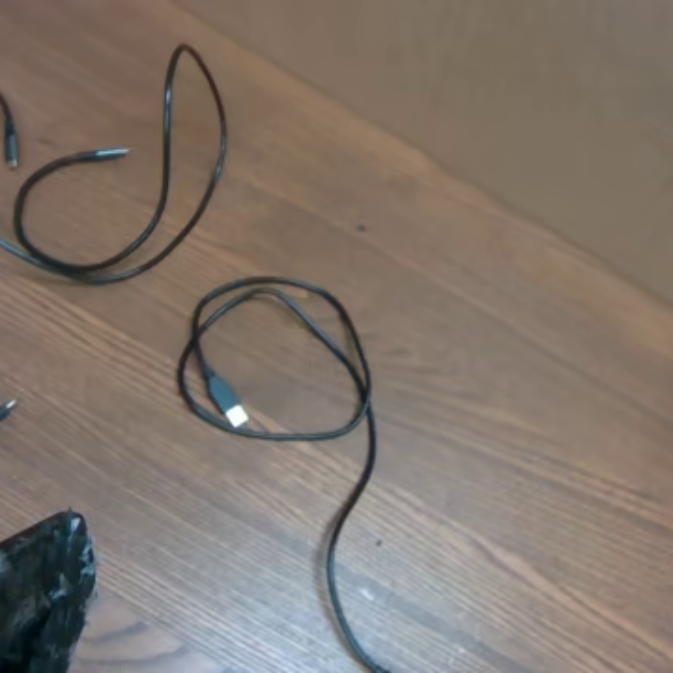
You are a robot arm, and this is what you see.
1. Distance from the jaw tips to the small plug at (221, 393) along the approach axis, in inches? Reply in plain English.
12.7 inches ahead.
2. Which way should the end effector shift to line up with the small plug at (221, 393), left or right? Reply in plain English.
It's left for the small plug at (221, 393).
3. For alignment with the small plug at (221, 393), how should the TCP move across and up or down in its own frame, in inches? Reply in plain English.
Shift 5.2 inches left and 6.6 inches down.
